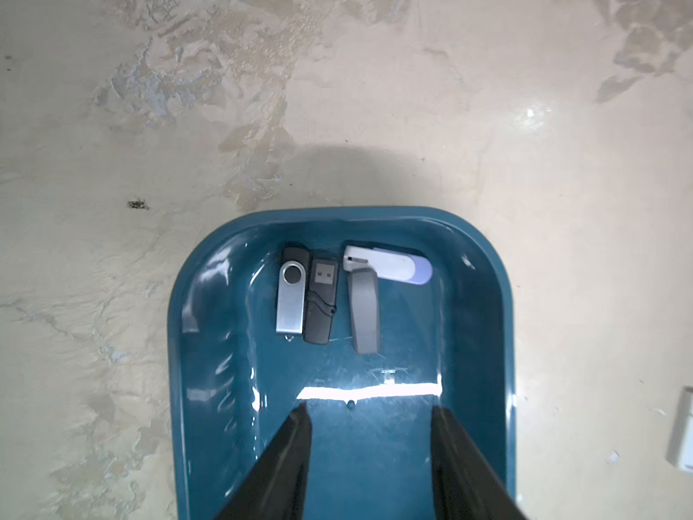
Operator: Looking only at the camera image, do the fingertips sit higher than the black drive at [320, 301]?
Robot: no
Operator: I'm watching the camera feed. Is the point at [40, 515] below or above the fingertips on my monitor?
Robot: below
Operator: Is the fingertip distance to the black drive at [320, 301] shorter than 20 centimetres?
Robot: yes
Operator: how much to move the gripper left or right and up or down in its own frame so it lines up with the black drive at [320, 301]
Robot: left by 3.6 centimetres; down by 2.3 centimetres
